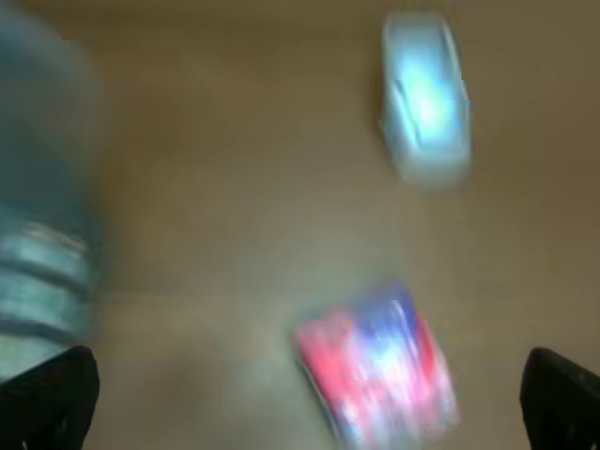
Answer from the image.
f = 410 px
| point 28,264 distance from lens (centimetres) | 41.6 |
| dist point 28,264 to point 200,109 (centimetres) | 27.0 |
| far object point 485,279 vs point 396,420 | point 485,279 |
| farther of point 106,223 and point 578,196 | point 578,196 |
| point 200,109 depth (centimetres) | 53.2 |
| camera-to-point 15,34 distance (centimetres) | 53.6 |
